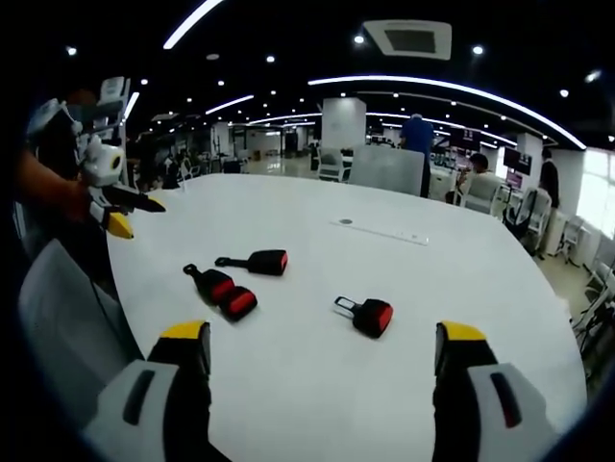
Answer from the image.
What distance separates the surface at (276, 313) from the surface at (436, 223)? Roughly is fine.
64 centimetres

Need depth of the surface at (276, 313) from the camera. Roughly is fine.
29 centimetres

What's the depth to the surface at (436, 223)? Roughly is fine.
65 centimetres

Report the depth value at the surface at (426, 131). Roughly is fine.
211 centimetres

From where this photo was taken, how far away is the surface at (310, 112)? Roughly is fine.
549 centimetres

